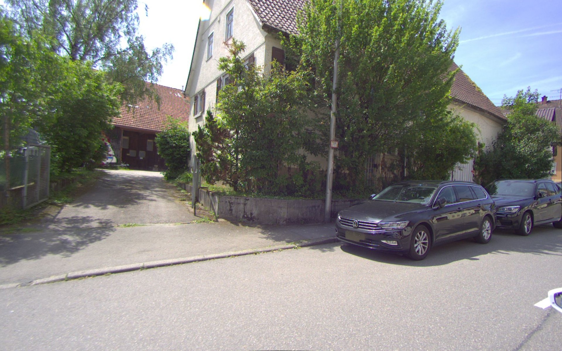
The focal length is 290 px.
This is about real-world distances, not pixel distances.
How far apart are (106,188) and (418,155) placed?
1265 cm

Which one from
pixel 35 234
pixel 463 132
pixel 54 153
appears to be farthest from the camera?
pixel 463 132

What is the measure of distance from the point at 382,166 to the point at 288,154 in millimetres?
5027

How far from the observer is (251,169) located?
28.4 feet

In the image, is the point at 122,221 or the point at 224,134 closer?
the point at 122,221

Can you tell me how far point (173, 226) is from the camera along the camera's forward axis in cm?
711

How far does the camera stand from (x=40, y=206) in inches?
312

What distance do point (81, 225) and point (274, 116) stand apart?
17.1 ft

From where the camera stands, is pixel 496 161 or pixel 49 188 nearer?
pixel 49 188

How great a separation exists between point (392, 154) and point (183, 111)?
3009 centimetres

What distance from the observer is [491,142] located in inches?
742

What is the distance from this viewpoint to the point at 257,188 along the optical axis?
30.3 feet

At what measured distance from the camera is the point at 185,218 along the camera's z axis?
7.81 m

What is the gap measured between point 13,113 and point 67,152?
487 centimetres

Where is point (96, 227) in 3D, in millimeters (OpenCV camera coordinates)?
(-4216, 1080, 6518)

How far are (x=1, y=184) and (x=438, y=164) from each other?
13746mm

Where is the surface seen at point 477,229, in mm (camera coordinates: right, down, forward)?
(4602, 1184, 6820)

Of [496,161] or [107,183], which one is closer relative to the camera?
[107,183]

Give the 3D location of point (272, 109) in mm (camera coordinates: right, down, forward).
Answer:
(-281, -1794, 7874)

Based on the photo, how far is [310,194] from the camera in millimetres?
9012

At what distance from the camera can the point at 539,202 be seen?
338 inches

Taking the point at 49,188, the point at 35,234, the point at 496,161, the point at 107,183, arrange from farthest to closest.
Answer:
1. the point at 496,161
2. the point at 107,183
3. the point at 49,188
4. the point at 35,234

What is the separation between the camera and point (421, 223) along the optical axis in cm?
560
